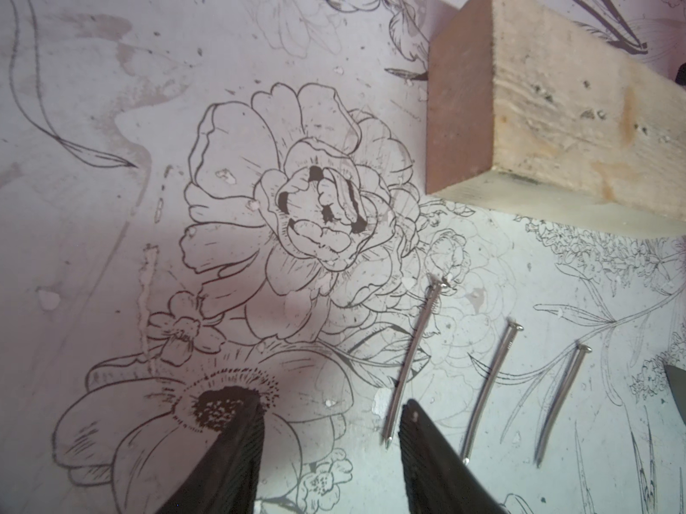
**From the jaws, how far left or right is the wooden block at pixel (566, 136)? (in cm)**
10.4 centimetres right

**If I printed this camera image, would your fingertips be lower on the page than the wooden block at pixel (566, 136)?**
yep

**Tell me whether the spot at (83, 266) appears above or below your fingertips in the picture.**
above

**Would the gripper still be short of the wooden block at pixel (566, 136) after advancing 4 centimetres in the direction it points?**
yep

